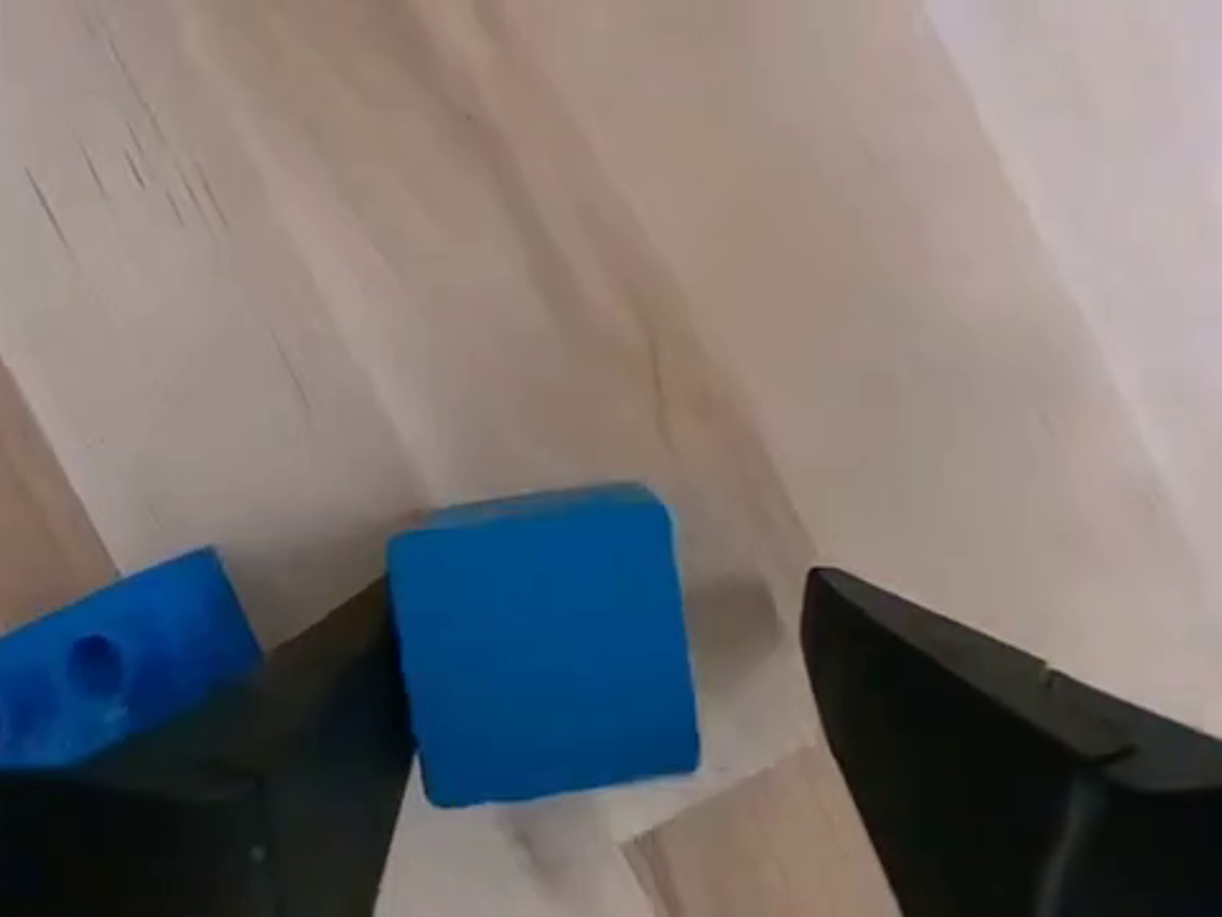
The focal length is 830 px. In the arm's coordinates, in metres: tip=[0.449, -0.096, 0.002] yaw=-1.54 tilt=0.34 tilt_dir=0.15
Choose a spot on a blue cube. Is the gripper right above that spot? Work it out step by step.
Blue cube: pixel (546, 645)
Where the gripper would land: (629, 601)
Gap right in the picture ≈ -0.010 m
Gap up in the picture ≈ -0.001 m
Picture right, in the arm's axes = (cos(yaw), sin(yaw)) = (cos(-1.54), sin(-1.54)) = (0.031, -1.000)
Picture up, in the arm's axes = (-sin(yaw), cos(yaw)) = (1.000, 0.031)
Move = gap right * picture right + gap up * picture up = -0.010 * (0.031, -1.000) + (-0.001) * (1.000, 0.031) = (-0.001, 0.010) m
Goal = tip + move = (0.449, -0.096) + (-0.001, 0.010) = (0.448, -0.086) m
Length of the move = sqrt((-0.001)^2 + 0.010^2) = 0.010 m
Lined up (within 0.02 m)? 0.010 < 0.02, so yes
